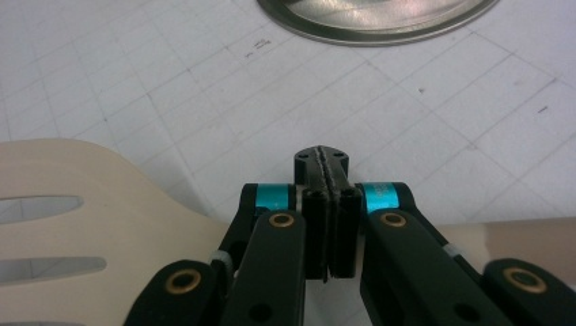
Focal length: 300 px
Q1. Pick the nearer of the spot at pixel [356, 292] and the spot at pixel [193, 101].
A1. spot at pixel [356, 292]

Q2. From the spot at pixel [116, 261], how far is the spot at pixel [16, 147] in cm? Leave out the unit.
A2. 5.1

Q3. Length of the straight line joining the spot at pixel [193, 101] and the spot at pixel [276, 19] in cm? Leave out the unit.
A3. 6.5

Q4. Does the spot at pixel [455, 131] fall at a range of less than 6 cm from the camera? Answer yes or no.
A4. no

Q5. How far away from the viewer does the spot at pixel [276, 19] sit in cm? Leave out the unit.
A5. 16.2

